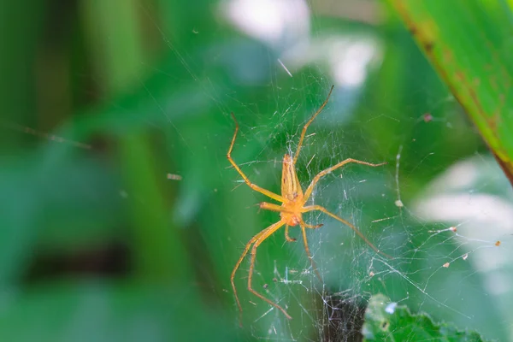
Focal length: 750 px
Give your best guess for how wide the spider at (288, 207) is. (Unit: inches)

1.1 inches

